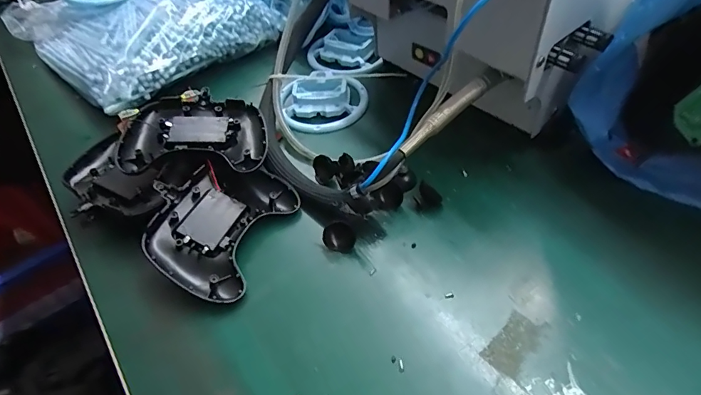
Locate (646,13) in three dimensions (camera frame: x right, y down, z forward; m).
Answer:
(0.203, -0.126, 0.297)

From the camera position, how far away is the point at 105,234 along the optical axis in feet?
1.268

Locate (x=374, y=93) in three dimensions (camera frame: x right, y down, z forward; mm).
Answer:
(28, -122, 509)

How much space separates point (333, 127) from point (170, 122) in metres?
0.159

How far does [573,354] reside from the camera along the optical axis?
0.946ft

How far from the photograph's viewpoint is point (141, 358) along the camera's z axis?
0.315m

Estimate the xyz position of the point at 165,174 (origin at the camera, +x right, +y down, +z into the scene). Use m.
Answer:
(-0.173, -0.022, 0.407)

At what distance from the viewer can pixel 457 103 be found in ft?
1.166

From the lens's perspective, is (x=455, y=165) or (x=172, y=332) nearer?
(x=172, y=332)

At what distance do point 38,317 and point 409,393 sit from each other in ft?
2.968

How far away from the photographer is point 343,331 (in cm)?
31.0

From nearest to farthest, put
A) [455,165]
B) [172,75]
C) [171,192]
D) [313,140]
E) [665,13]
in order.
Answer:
[665,13] < [171,192] < [455,165] < [313,140] < [172,75]

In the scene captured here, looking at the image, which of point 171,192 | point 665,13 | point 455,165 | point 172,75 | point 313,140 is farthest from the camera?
point 172,75

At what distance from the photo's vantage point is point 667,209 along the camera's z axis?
36.3 centimetres

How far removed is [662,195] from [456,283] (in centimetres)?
20.0

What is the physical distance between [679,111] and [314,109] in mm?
325

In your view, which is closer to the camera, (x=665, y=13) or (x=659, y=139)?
(x=665, y=13)

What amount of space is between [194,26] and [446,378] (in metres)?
0.465

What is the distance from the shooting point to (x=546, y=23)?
0.991ft

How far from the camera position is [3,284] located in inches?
31.81

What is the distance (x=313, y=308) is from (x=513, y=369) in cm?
14.3

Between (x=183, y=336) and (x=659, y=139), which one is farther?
(x=659, y=139)

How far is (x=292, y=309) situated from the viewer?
326mm
